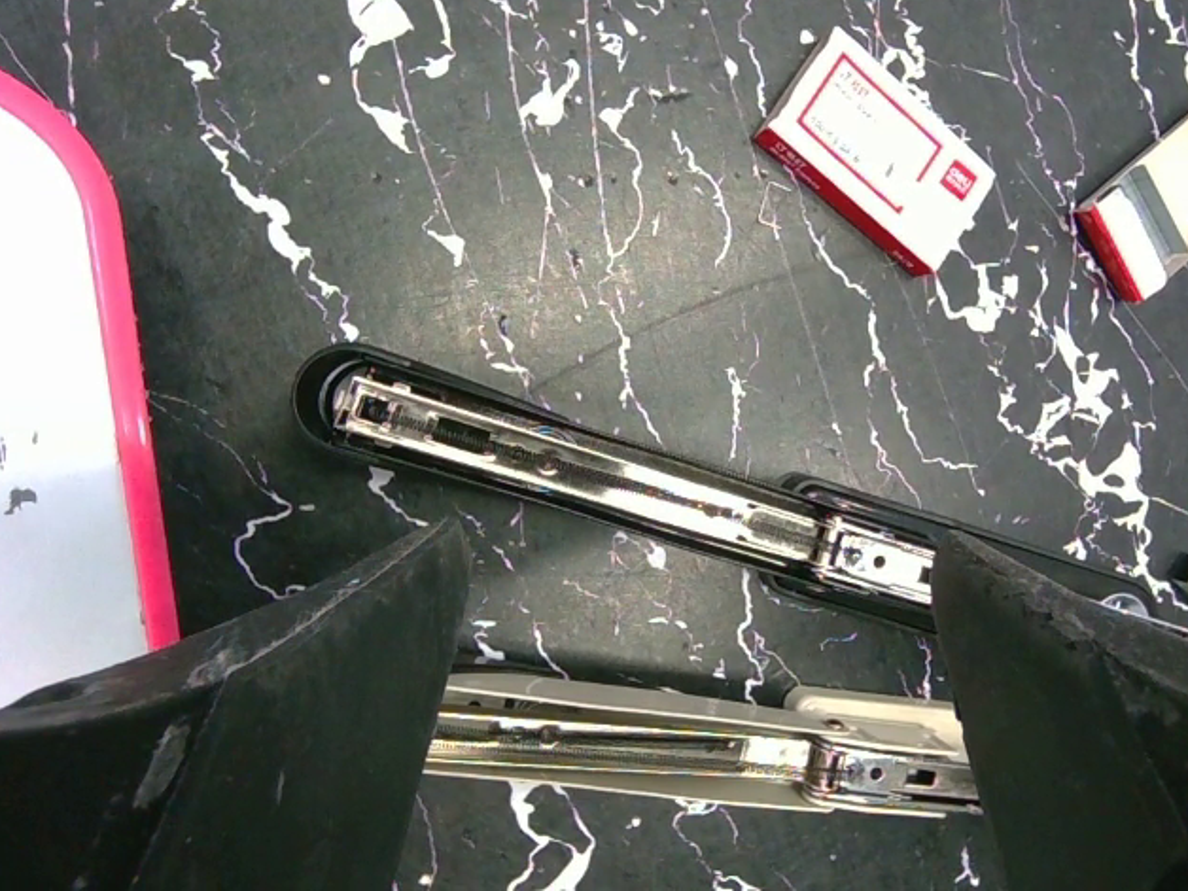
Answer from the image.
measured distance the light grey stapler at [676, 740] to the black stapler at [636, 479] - 3.0 inches
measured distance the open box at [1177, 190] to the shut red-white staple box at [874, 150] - 4.6 inches
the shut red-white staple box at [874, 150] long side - 2.7 inches
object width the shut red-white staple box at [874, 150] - 1.6 inches
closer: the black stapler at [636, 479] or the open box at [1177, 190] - the black stapler
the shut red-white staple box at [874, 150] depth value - 9.6 inches
